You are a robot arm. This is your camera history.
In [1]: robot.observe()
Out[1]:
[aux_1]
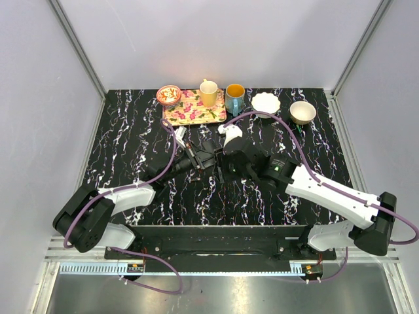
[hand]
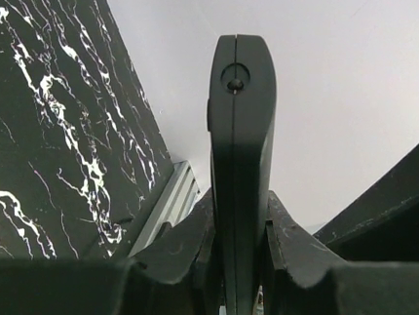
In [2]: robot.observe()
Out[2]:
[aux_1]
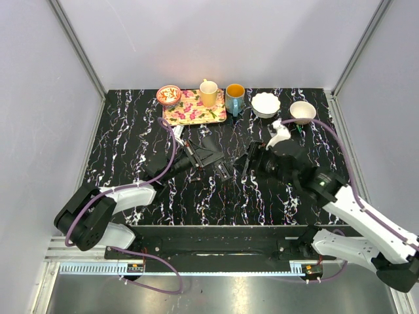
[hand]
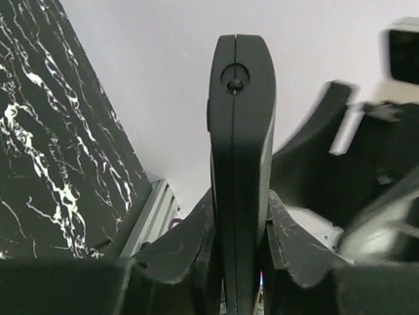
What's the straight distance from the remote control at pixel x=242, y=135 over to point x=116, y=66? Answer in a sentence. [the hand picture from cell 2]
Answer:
I get 70.3 centimetres.
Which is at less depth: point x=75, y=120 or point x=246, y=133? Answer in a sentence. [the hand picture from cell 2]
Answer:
Point x=246, y=133 is the nearer one.
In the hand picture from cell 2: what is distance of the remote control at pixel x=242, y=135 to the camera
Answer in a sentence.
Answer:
The remote control at pixel x=242, y=135 sits about 7.3 centimetres away.
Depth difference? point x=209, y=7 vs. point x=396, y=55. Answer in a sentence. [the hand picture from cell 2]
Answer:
It's 42.6 centimetres farther away.
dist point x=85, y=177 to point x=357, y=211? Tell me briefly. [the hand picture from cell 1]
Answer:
Around 36.3 centimetres.
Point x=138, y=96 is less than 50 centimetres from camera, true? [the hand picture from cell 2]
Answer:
No.
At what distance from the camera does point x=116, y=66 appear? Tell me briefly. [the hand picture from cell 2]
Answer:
Around 73.1 centimetres.
